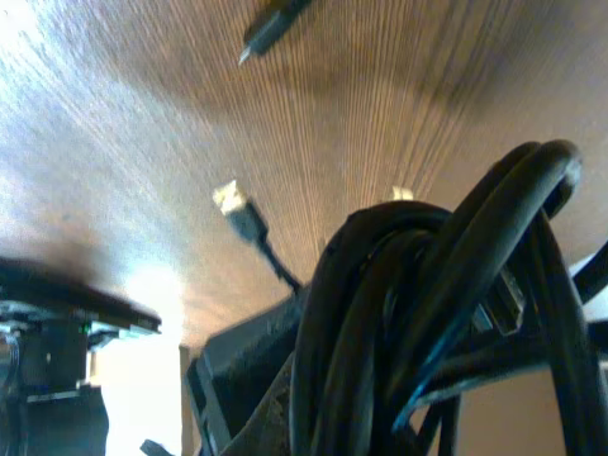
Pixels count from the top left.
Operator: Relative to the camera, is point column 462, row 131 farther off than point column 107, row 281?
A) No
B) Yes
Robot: A) No
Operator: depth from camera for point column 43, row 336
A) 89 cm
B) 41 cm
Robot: B) 41 cm
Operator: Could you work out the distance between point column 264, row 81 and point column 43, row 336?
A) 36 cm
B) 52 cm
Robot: A) 36 cm
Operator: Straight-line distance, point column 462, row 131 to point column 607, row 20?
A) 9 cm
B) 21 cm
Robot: A) 9 cm
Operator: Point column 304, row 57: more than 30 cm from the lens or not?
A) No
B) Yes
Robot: A) No
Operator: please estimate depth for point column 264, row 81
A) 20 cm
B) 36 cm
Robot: A) 20 cm
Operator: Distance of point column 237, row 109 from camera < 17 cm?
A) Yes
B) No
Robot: B) No
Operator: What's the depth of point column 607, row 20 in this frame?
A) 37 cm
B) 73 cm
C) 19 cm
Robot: C) 19 cm
